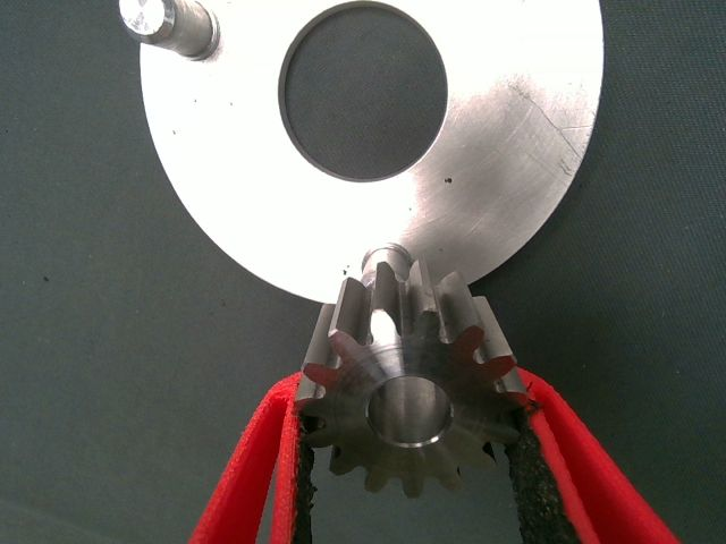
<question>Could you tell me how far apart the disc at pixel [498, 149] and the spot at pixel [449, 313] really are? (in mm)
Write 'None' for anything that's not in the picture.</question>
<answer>70</answer>
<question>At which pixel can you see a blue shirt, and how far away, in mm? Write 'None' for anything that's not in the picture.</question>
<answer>None</answer>
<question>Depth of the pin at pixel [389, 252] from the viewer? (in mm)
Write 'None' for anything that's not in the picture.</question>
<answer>137</answer>
